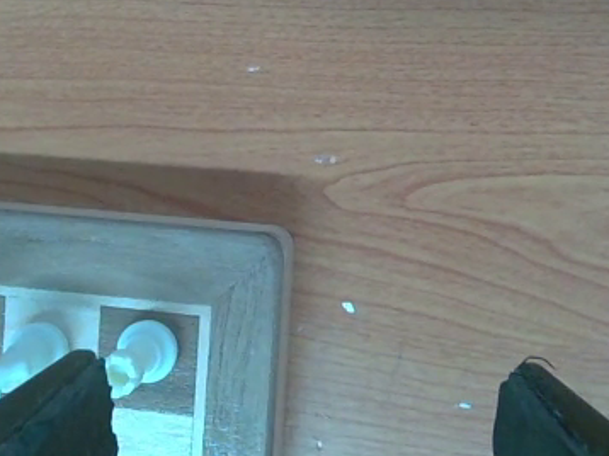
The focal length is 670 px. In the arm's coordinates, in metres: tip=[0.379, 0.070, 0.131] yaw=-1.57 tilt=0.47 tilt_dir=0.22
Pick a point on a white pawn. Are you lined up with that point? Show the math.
White pawn: at (38, 344)
Spot straight below the gripper: (353, 271)
Offset right in the image ≈ -0.089 m
Offset up in the image ≈ -0.018 m
Image right, in the arm's axes = (cos(yaw), sin(yaw)) = (cos(-1.57), sin(-1.57)) = (0.001, -1.000)
Image up, in the arm's axes = (-sin(yaw), cos(yaw)) = (1.000, 0.001)
Move = offset right × image right + offset up × image up = -0.089 × (0.001, -1.000) + (-0.018) × (1.000, 0.001) = (-0.018, 0.089) m
New position = tip + move = (0.379, 0.070) + (-0.018, 0.089) = (0.361, 0.159) m
Distance to move = √((-0.018)² + 0.089²) = 0.091 m
Lined up (within 0.02 m)? 0.091 ≥ 0.02, so no
